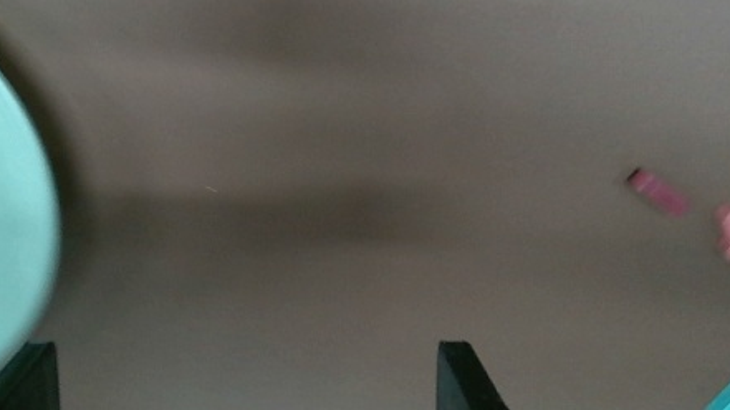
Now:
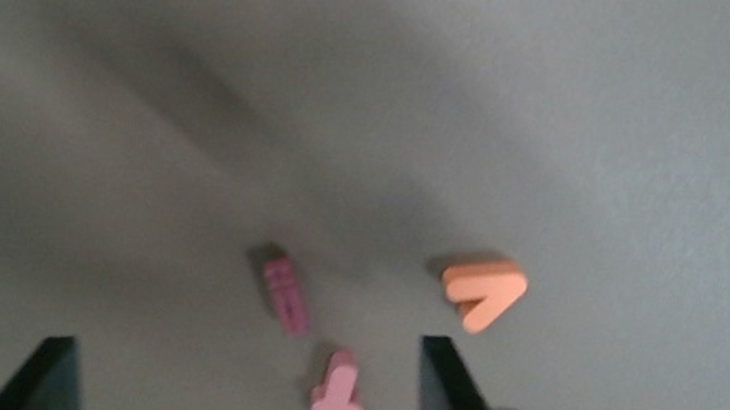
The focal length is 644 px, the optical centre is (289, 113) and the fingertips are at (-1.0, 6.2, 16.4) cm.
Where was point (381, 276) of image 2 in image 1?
[712, 141]
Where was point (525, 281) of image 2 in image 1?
out of view
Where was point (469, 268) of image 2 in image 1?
out of view
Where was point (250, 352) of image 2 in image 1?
[659, 245]
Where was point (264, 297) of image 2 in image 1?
[647, 204]
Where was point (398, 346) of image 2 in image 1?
out of view
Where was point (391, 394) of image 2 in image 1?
out of view
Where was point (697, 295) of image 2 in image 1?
out of view
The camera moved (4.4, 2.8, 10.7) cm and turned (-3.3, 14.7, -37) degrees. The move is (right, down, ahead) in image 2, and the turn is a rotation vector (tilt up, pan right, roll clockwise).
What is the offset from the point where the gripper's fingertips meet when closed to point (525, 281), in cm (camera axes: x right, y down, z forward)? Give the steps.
Match in image 1: out of view, so can't triangulate
Estimated depth ~ 20.4 cm
Right of the camera = (x - centre x) * depth / focal length = (525 - 289) * 20.4 / 644 = 7.5 cm
Down from the camera = (y - centre y) * depth / focal length = (281 - 113) * 20.4 / 644 = 5.3 cm
Offset = (right, down, depth) - fingertips = (7.5, 5.3, 20.4) - (-1.0, 6.2, 16.4) = (8.5, -0.9, 4.0) cm
Would closing now pinch that exact spot? no
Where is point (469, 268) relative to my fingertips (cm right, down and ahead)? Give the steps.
Match in image 1: out of view, so can't triangulate
Estimated depth ~ 20.6 cm
Right of the camera = (x - centre x) * depth / focal length = (469 - 289) * 20.6 / 644 = 5.8 cm
Down from the camera = (y - centre y) * depth / focal length = (268 - 113) * 20.6 / 644 = 5.0 cm
Offset = (right, down, depth) - fingertips = (5.8, 5.0, 20.6) - (-1.0, 6.2, 16.4) = (6.8, -1.2, 4.2) cm
Would closing now pinch that exact spot? no
